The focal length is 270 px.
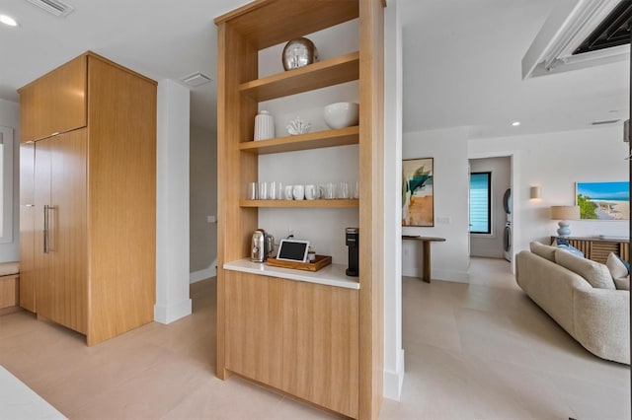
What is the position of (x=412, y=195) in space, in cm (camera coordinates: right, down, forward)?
(175, -26, 495)

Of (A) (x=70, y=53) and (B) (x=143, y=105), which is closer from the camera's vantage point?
(A) (x=70, y=53)

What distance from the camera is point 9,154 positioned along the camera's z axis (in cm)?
345

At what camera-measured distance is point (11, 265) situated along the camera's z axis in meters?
3.21

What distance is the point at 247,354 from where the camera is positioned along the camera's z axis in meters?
1.85

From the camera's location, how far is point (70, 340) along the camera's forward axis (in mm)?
2525

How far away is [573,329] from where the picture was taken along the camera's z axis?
2.44 m

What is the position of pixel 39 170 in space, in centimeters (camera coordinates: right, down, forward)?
(-288, -42, 285)

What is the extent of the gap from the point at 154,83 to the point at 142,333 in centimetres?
258

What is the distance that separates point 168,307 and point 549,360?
3.54 meters

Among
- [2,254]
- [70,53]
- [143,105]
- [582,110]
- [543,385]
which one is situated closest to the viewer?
[543,385]

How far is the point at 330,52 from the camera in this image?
1982 millimetres

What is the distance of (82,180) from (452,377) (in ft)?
11.3

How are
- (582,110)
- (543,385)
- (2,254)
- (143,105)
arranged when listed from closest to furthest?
1. (543,385)
2. (143,105)
3. (2,254)
4. (582,110)

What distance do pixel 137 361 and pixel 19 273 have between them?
2.35 meters

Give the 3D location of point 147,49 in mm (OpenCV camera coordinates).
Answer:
(-1456, -1387, 2355)

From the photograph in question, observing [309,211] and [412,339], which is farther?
[412,339]

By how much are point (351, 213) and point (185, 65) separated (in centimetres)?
219

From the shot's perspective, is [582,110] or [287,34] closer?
[287,34]

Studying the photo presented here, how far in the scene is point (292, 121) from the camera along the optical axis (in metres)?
1.99

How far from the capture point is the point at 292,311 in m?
1.68

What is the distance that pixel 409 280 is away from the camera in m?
4.61

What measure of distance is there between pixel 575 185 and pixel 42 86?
7963 mm
